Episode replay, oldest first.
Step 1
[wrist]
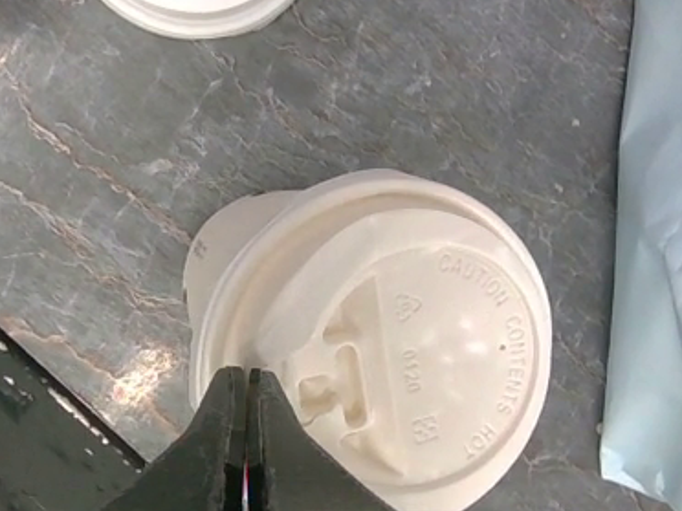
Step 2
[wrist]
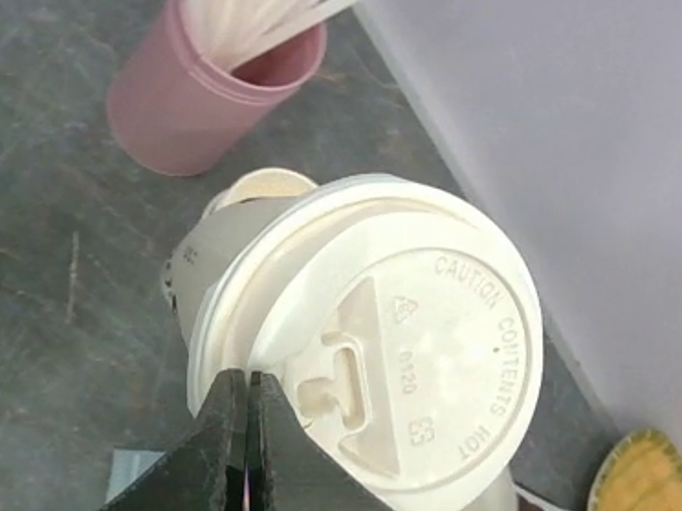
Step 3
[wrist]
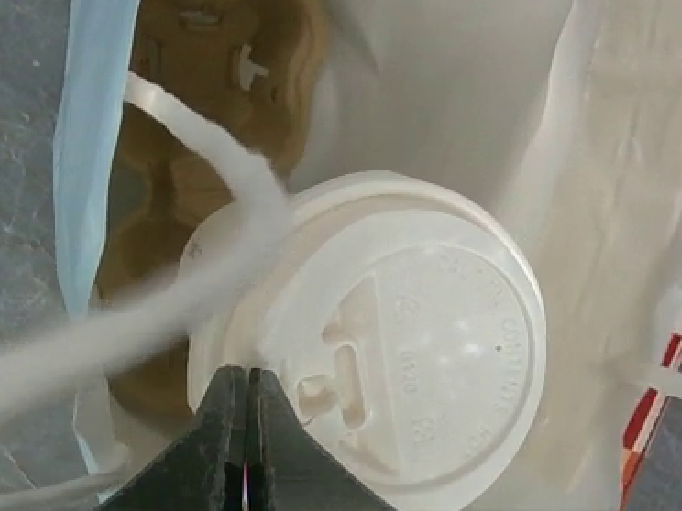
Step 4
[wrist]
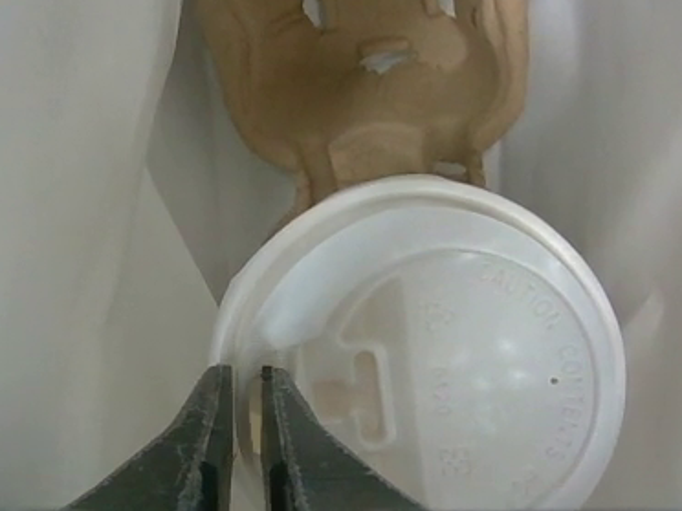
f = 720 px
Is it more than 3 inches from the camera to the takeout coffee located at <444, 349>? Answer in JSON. {"estimate": true}
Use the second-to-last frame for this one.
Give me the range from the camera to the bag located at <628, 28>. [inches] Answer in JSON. {"estimate_in": 8.0}
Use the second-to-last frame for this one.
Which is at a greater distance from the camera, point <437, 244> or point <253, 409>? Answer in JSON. {"estimate": "point <437, 244>"}
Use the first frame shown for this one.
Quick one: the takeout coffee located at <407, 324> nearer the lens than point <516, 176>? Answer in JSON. {"estimate": true}
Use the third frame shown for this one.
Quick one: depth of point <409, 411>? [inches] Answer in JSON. {"estimate_in": 6.6}
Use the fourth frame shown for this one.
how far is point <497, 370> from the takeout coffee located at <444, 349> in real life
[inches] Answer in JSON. {"estimate_in": 0.5}
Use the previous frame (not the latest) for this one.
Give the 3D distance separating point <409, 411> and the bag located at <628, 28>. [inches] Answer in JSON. {"estimate_in": 4.7}
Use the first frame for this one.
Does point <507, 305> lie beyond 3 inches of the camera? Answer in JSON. {"estimate": true}
